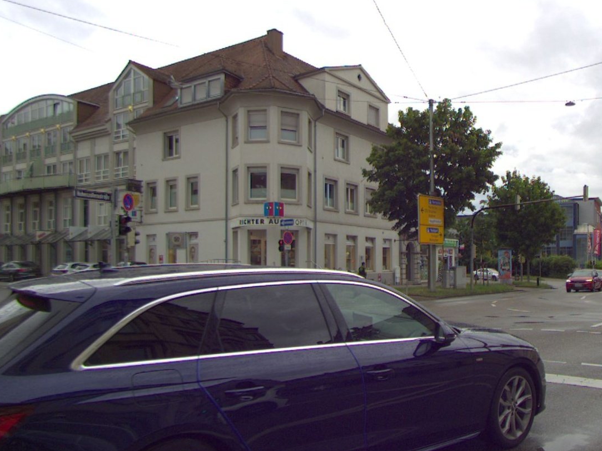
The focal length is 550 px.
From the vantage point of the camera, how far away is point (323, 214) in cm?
3635

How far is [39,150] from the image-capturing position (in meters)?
51.0

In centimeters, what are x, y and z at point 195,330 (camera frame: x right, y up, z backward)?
(-54, -53, -294)

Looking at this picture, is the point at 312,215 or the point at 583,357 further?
the point at 312,215

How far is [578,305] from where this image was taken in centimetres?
1680

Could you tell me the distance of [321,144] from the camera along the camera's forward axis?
120 feet

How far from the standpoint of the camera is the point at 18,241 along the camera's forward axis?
1947 inches

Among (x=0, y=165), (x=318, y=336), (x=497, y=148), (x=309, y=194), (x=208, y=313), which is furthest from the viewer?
(x=0, y=165)

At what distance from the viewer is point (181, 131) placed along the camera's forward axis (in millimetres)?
37704

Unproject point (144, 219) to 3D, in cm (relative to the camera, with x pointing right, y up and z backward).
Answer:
(-1073, 38, -3989)

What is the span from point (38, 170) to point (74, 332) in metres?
53.1

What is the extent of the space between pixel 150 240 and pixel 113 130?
427 inches

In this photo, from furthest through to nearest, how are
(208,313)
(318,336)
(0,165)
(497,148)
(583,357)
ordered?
(0,165) → (497,148) → (583,357) → (318,336) → (208,313)

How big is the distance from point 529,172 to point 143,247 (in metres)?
33.2

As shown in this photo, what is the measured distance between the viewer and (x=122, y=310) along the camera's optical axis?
9.26 feet

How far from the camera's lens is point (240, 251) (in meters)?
32.7

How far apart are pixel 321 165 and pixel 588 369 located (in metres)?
30.1

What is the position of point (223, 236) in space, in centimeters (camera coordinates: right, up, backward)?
(-467, -70, -3470)

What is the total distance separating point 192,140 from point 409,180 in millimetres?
14937

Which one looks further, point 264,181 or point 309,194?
point 309,194

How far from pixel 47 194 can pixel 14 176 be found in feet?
9.63

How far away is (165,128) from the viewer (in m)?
38.7

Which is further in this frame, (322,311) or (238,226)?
(238,226)
